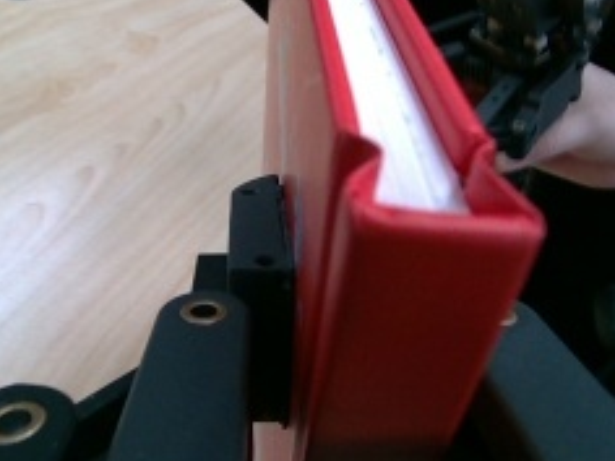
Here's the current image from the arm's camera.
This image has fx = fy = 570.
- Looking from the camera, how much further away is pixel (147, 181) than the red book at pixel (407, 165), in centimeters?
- My estimate is 33.9 cm.
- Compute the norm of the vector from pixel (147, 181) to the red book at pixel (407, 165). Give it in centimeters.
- Estimated: 36.2 cm.
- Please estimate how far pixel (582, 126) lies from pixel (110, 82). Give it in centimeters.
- Close to 32.8 cm.
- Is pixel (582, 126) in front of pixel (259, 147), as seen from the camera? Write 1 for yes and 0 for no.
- 1
